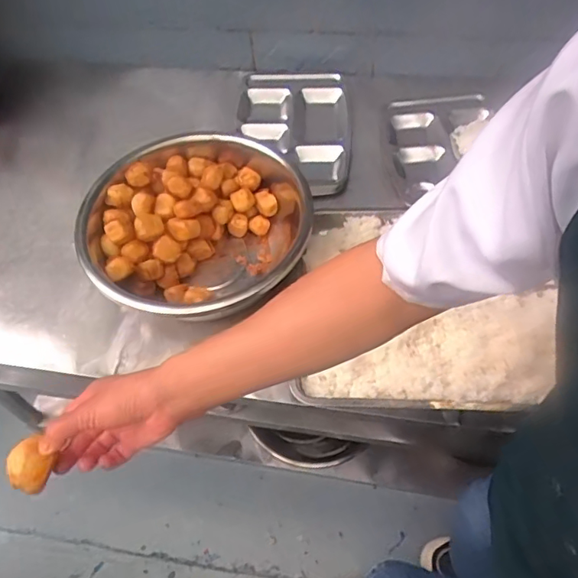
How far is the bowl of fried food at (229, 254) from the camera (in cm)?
90.6
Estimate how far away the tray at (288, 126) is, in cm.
110.3
